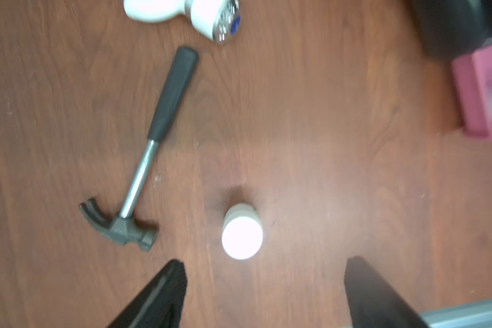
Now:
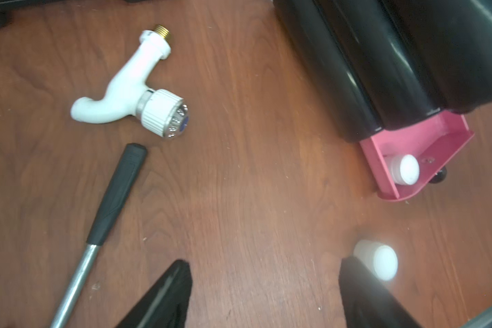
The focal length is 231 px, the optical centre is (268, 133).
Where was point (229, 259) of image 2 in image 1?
[277, 174]
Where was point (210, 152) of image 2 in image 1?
[263, 63]
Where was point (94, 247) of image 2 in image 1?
[154, 144]
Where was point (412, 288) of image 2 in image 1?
[480, 241]
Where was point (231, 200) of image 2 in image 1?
[283, 117]
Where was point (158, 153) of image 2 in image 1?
[210, 60]
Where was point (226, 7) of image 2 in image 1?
out of view
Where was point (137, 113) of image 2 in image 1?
[187, 11]
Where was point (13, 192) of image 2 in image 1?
[86, 86]
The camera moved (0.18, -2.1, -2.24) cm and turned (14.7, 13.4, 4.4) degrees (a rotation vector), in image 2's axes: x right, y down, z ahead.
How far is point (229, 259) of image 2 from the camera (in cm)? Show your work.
In image 1: (277, 174)
Lens distortion: small, but non-square pixels can throw off triangulation
Depth by eye ~ 22.2 cm
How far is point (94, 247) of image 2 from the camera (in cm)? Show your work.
In image 1: (154, 144)
Lens distortion: small, but non-square pixels can throw off triangulation
Depth by eye ~ 18.0 cm
